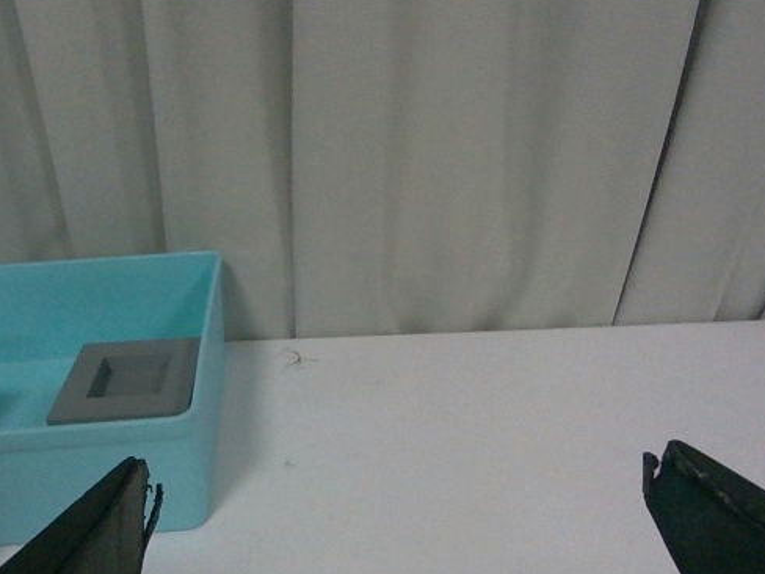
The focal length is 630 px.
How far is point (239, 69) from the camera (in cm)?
48.0
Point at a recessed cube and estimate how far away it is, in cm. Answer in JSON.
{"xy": [116, 378], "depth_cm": 44.5}
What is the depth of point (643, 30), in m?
0.457
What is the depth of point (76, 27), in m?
0.455
